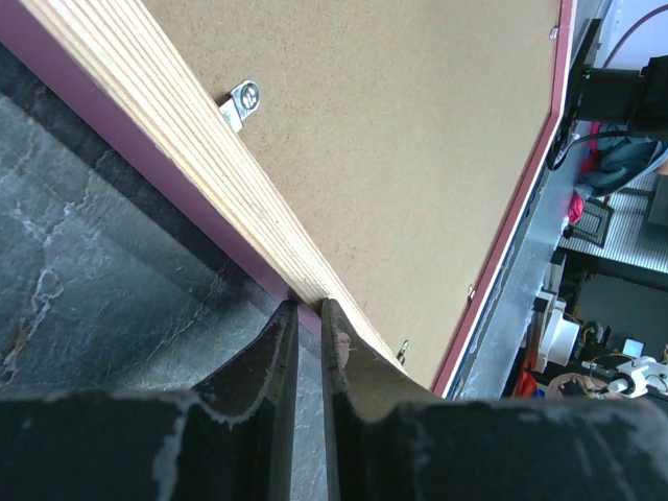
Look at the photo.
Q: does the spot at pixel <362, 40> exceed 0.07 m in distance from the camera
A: Yes.
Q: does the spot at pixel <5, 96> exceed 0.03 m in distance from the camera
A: Yes.
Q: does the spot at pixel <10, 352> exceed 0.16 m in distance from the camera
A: No.
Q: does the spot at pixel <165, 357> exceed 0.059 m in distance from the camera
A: Yes.
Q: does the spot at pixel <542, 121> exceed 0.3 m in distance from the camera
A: Yes.
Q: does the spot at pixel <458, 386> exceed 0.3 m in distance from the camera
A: Yes.
